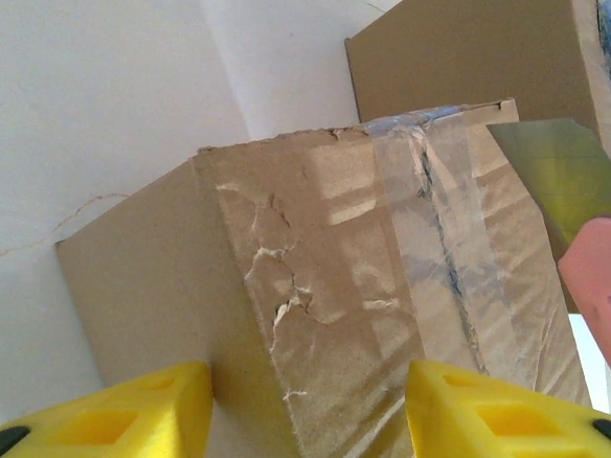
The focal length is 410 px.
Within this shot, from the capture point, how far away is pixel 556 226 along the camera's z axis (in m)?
0.099

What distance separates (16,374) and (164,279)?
121mm

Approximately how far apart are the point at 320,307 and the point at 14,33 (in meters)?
0.208

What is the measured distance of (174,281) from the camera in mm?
106

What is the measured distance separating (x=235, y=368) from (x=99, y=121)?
0.572ft

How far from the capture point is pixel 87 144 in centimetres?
20.6

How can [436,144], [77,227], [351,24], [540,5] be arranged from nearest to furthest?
[436,144]
[77,227]
[540,5]
[351,24]

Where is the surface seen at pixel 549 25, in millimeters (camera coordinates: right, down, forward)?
(134, -111, 224)

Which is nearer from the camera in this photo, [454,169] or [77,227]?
[454,169]

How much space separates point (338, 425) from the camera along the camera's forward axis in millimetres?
86

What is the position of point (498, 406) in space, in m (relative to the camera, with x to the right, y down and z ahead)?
(0.033, 0.030, 0.070)

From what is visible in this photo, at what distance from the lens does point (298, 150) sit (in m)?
0.088

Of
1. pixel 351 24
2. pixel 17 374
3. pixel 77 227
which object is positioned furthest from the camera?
pixel 351 24

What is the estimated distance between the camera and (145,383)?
3.13 inches

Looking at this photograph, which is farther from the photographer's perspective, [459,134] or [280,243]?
[459,134]

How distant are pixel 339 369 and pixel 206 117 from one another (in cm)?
20.2

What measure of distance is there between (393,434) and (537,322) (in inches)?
2.67

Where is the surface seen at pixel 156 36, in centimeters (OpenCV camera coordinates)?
(-8.7, -11.2, 23.7)

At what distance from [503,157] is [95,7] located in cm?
21.8

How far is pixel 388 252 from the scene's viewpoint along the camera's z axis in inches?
3.91

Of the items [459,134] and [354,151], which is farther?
[459,134]

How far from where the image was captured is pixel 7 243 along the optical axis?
0.592ft

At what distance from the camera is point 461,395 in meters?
0.072
